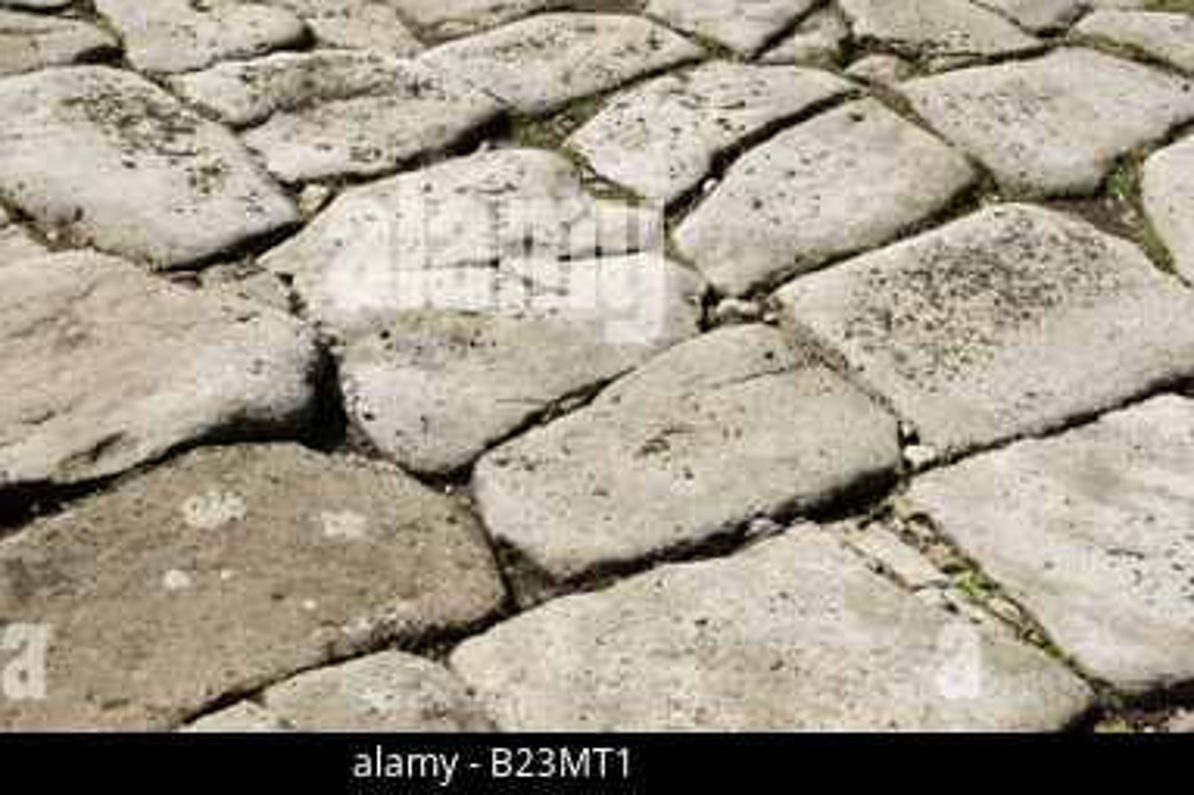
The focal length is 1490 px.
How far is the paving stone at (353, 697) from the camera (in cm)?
168.1
